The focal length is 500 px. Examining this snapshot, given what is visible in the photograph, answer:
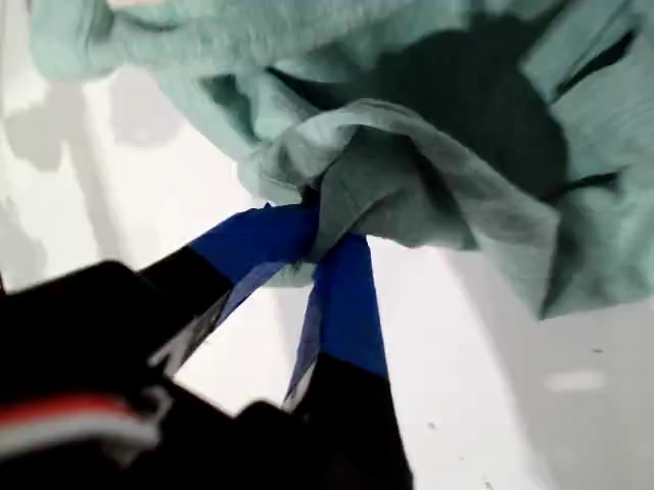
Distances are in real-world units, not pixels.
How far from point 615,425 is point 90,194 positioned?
318 millimetres

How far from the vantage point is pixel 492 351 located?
0.221 meters

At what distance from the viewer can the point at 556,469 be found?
8.90 inches

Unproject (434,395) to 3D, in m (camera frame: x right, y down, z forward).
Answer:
(0.054, 0.074, 0.246)

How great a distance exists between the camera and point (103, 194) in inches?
12.76

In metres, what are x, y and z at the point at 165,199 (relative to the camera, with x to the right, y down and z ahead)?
(-0.093, -0.027, 0.295)

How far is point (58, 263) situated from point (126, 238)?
9.3 cm

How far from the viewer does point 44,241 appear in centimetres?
38.2

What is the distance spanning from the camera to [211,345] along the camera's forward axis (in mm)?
324

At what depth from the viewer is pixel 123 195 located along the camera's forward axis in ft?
1.032

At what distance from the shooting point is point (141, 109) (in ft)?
0.911

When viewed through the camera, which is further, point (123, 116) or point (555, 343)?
point (123, 116)

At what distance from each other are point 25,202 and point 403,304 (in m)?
0.301

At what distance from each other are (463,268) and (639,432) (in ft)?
0.304

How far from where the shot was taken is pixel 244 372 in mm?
316

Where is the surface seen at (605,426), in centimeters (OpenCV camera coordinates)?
(11.5, 7.4, 20.7)

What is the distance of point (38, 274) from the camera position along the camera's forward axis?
0.406 metres

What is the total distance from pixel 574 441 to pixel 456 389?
0.052 m

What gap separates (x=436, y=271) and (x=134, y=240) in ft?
0.661

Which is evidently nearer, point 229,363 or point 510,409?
point 510,409
